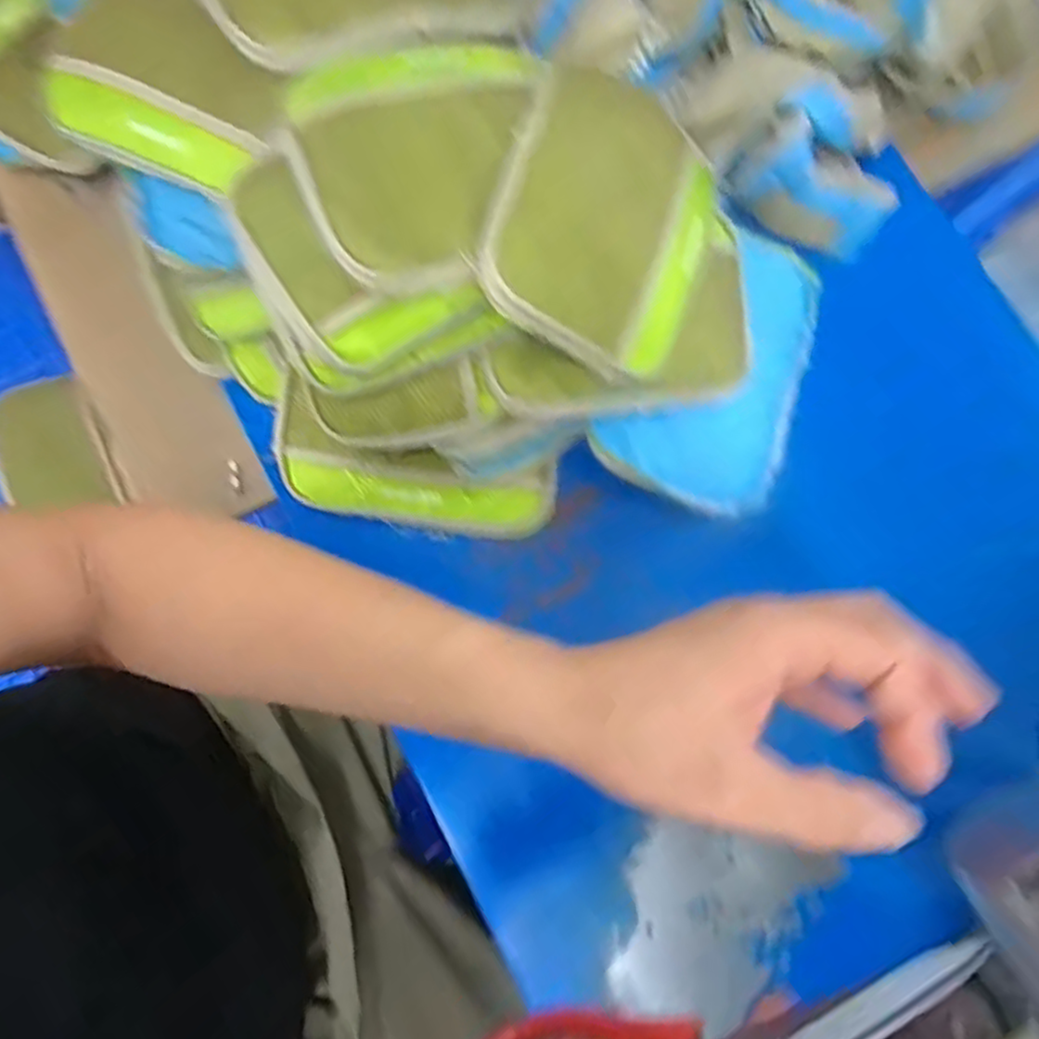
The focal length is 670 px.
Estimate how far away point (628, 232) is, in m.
0.409
